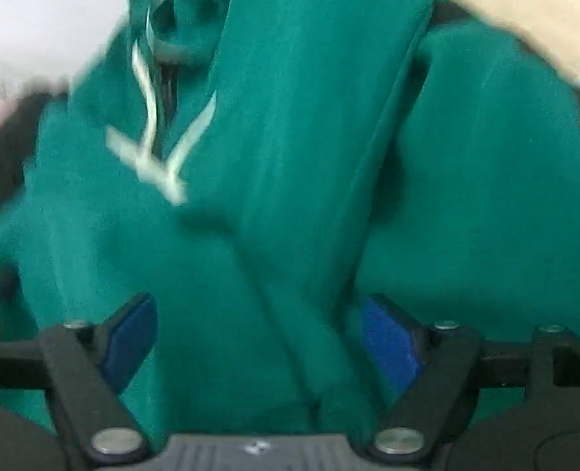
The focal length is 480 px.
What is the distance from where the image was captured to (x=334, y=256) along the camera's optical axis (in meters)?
0.22

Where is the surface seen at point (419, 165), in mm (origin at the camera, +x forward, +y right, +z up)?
(218, 61, 32)

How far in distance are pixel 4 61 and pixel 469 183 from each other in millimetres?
2039

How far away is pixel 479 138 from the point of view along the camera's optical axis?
0.19 meters

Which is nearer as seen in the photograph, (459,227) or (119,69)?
(459,227)

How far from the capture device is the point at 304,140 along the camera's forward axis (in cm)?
25.0

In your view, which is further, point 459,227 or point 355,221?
point 355,221

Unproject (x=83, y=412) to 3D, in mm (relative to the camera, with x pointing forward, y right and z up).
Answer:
(64, -30, -27)

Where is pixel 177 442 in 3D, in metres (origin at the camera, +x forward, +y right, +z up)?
(0.060, -0.015, -0.028)

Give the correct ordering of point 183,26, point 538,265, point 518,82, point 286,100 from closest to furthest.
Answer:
point 538,265 < point 518,82 < point 286,100 < point 183,26

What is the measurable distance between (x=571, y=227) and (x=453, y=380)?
9.6cm

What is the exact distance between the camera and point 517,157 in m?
0.17

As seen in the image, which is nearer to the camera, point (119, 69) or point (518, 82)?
point (518, 82)

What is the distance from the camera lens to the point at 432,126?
219 mm

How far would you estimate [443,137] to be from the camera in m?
0.21

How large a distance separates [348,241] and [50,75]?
191.7cm

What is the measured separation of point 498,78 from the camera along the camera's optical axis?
0.613 feet

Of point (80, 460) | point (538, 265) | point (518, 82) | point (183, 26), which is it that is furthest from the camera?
point (183, 26)

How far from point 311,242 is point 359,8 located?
156mm

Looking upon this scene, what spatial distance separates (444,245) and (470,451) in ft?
0.45

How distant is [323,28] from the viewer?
0.28 m

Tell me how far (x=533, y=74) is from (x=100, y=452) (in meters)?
0.20

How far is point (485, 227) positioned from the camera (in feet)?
0.56
